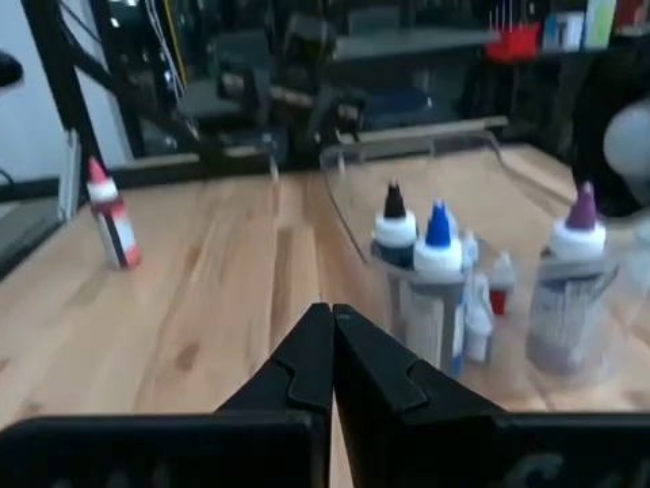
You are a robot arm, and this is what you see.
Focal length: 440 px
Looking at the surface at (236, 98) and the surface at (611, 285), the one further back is the surface at (236, 98).
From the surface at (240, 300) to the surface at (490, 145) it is 55cm.
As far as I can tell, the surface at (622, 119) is 34cm from the camera.
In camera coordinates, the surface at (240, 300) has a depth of 40cm.
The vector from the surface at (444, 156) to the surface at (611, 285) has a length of 50cm.
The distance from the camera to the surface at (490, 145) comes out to 76cm.
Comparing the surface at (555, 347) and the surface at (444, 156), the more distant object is the surface at (444, 156).
